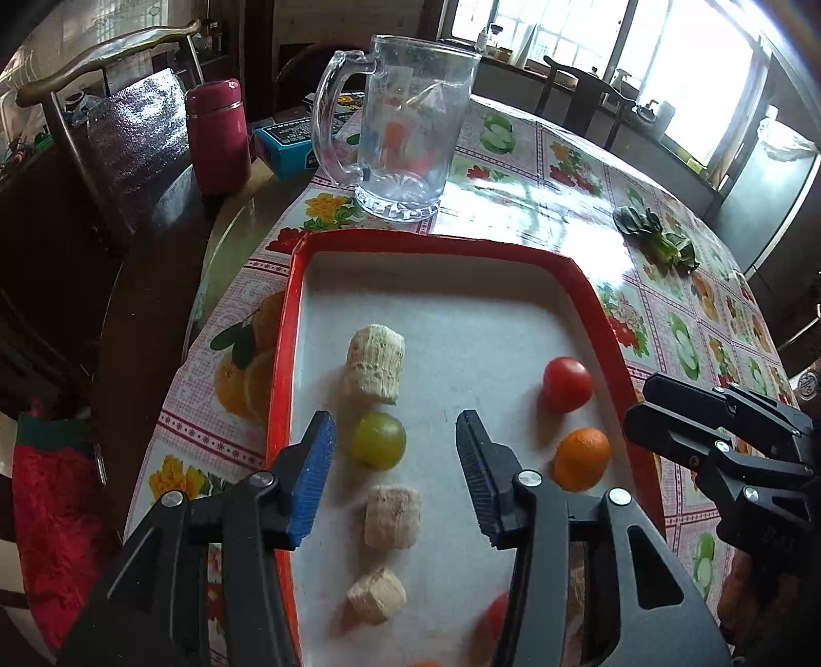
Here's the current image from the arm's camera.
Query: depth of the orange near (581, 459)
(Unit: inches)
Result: 5in
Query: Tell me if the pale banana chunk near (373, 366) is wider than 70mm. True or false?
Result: false
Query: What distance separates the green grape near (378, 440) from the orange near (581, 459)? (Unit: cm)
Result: 10cm
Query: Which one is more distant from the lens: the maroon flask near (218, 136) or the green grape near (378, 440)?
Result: the maroon flask
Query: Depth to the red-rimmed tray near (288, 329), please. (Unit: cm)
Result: 15cm
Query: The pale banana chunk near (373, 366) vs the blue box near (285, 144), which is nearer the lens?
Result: the pale banana chunk
